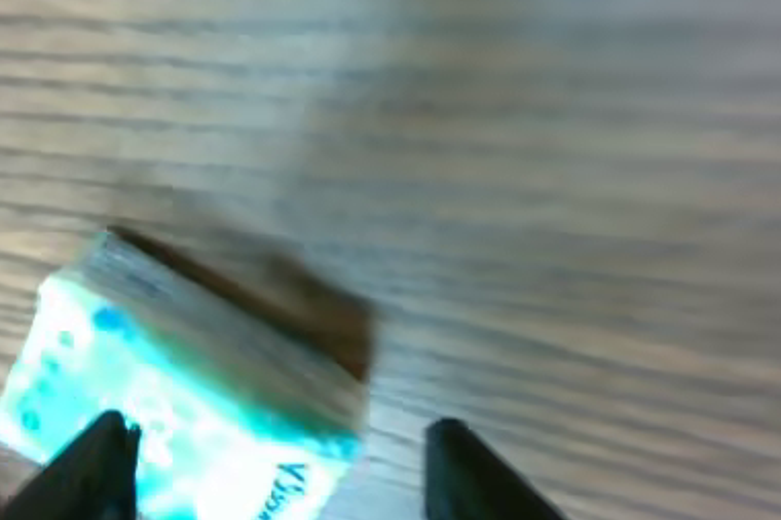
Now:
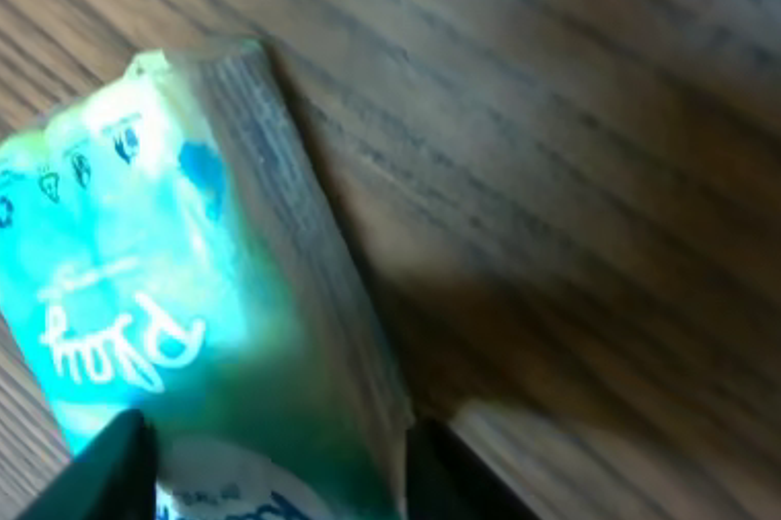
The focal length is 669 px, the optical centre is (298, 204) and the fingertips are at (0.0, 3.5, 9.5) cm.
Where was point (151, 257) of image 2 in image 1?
[115, 384]
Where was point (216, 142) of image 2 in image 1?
[110, 301]
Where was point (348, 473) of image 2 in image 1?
[298, 422]
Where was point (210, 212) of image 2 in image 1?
[127, 338]
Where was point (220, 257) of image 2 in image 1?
[148, 357]
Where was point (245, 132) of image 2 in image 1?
[125, 285]
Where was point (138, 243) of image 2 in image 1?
[105, 382]
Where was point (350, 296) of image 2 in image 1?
[245, 326]
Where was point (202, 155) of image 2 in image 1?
[106, 313]
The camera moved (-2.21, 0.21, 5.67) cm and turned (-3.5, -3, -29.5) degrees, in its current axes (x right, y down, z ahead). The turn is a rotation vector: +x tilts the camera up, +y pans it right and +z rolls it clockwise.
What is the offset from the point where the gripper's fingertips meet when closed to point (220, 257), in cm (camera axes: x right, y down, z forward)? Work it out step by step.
Match in image 1: (148, 357)
Lens distortion: small
Corrected for the turn = (148, 357) rotated by (3.5, 3, 29.5) degrees = (140, 232)
Disparity in x = 140 − 220 = -80 px
Pixels from centre = 140 − 298 = -158 px
Depth = (focal length × move right − pixels from centre × move ahead) / disparity = (669 × (-2.21) − (-158) × 5.67) / (-80) = (-1478.49 − (-895.86)) / (-80) = -582.63 / (-80) = 7.3 cm
Right of the camera = (x − centre x) × depth / focal length = (220 − 298) × 7.3 / 669 = -0.9 cm
Down from the camera = (y − centre y) × depth / focal length = (257 − 204) × 7.3 / 669 = 0.6 cm
From the fingertips = (right, down, depth) − fingertips = (-0.9, 0.6, 7.3) − (0.0, 3.5, 9.5) = (-0.9, -2.9, -2.2) cm
Would the fingertips close on that exact spot? no
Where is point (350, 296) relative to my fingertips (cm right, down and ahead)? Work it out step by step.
Match in image 1: (245, 326)
Lens distortion: small
Corrected for the turn = (245, 326) rotated by (3.5, 3, 29.5) degrees = (237, 253)
Disparity in x = 237 − 350 = -113 px
Pixels from centre = 237 − 298 = -61 px
Depth = (focal length × move right − pixels from centre × move ahead) / disparity = (669 × (-2.21) − (-61) × 5.67) / (-113) = (-1478.49 − (-345.87)) / (-113) = -1132.62 / (-113) = 10.0 cm
Right of the camera = (x − centre x) × depth / focal length = (350 − 298) × 10.0 / 669 = 0.8 cm
Down from the camera = (y − centre y) × depth / focal length = (296 − 204) × 10.0 / 669 = 1.4 cm
From the fingertips = (right, down, depth) − fingertips = (0.8, 1.4, 10.0) − (0.0, 3.5, 9.5) = (0.8, -2.1, 0.5) cm
Would the fingertips close on that exact spot? maybe
